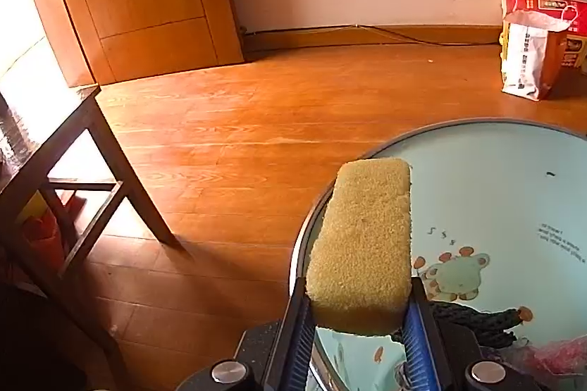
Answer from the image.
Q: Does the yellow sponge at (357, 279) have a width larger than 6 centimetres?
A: No.
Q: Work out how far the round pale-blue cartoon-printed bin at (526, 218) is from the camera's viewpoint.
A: Roughly 30.8 centimetres.
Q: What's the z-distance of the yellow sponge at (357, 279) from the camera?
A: Roughly 11.4 centimetres.
